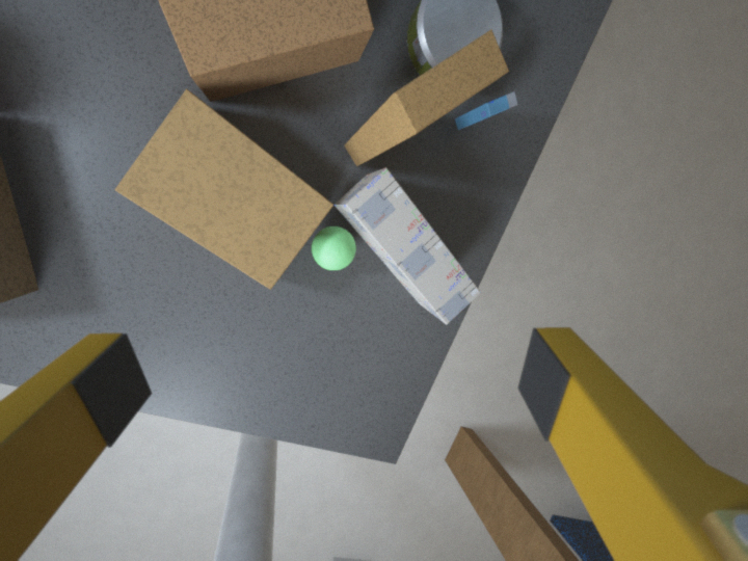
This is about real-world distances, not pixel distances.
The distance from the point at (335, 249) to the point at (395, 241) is 2.3 inches.
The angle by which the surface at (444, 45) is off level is 0 degrees.
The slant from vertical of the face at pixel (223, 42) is 90 degrees.
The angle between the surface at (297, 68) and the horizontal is 90 degrees.
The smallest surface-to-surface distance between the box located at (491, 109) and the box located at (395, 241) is 4.2 inches.
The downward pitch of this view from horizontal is 71 degrees.
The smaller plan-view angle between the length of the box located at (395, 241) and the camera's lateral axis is 50 degrees.
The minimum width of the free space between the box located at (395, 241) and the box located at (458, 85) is 0.5 inches.
